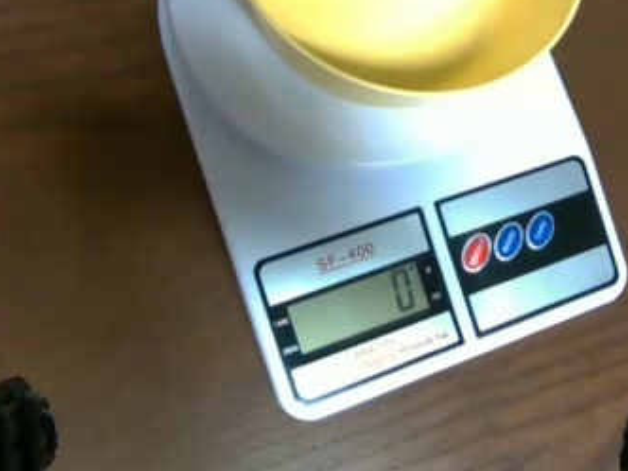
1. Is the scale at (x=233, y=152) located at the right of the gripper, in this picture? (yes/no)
no
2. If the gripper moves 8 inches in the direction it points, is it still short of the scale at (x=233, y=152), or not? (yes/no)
no
